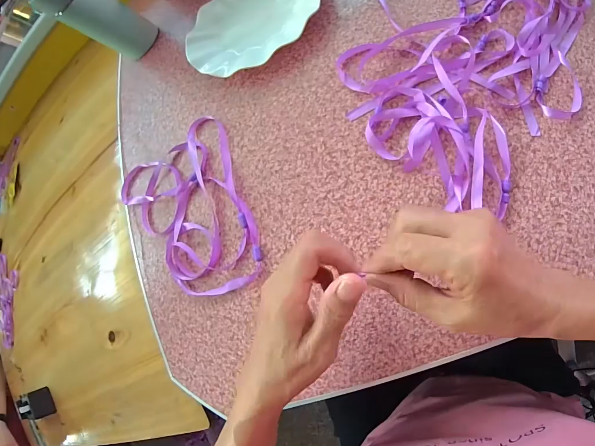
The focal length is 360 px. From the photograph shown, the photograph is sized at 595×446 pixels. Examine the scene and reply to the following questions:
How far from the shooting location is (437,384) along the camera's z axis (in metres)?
0.39

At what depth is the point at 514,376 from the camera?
34.8 centimetres

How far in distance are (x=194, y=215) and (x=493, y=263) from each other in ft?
1.10

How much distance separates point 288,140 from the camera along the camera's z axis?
0.38 metres

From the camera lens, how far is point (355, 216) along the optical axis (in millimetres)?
341

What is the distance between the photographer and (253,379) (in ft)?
0.81

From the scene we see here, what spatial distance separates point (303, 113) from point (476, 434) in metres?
0.36

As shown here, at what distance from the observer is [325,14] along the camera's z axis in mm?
384

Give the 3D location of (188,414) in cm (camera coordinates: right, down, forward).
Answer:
(-18.1, 27.0, 46.7)

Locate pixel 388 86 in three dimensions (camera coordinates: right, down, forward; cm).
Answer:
(8.4, -14.2, 33.9)

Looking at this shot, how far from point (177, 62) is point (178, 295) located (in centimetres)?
32.4

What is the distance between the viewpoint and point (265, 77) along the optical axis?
40.3 cm

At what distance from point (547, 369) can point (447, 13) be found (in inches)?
18.03

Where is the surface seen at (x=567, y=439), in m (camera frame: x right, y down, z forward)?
(0.188, 0.155, 0.167)

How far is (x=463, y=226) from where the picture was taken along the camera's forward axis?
0.20 metres

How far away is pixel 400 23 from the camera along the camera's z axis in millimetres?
347
